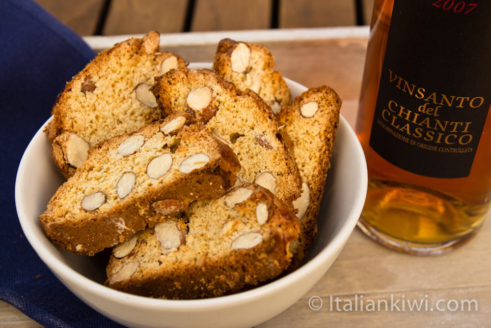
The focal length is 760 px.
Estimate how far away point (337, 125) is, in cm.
34.6
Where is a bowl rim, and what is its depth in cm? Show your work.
Pixel: (191, 303)
Opposite edges: (41, 259), (350, 232)
Apparent span = sqrt((350 - 41)^2 + (259 - 232)^2) = 310 px
Physical span ≈ 11.7 cm
Depth = focal length * physical span / apparent span = 760 * 11.7 / 310 = 28.7 cm
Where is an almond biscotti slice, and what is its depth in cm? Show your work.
Pixel: (138, 183)
Opposite edges: (45, 229), (223, 143)
Apparent span = sqrt((223 - 45)^2 + (229 - 143)^2) = 198 px
Physical span ≈ 8.0 cm
Depth = focal length * physical span / apparent span = 760 * 8.0 / 198 = 30.7 cm
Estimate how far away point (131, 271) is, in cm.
30.1
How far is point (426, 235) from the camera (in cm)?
37.8
